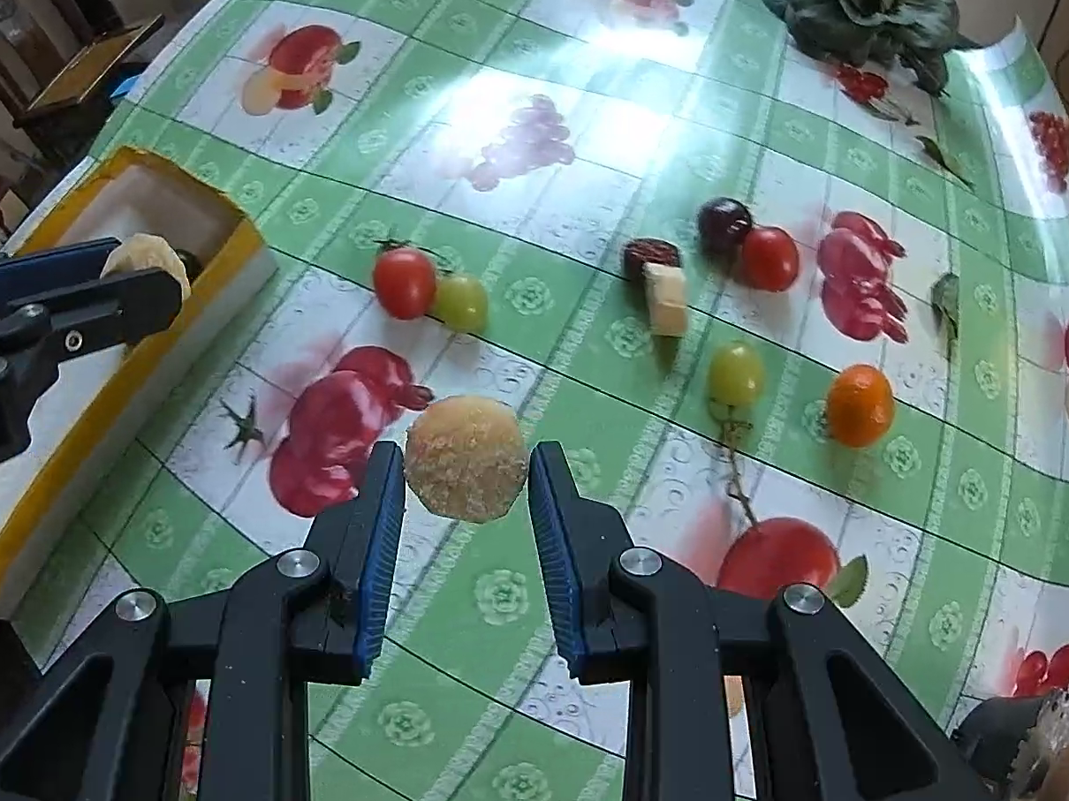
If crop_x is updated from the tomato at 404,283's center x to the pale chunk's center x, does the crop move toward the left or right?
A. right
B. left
A.
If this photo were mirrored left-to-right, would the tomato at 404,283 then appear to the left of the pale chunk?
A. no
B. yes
A.
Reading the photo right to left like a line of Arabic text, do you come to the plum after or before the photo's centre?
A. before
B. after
A.
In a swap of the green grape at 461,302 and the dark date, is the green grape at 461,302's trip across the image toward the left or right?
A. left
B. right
B.
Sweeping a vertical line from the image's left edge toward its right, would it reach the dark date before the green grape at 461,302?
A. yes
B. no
B.
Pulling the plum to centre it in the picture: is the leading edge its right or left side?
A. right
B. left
B.
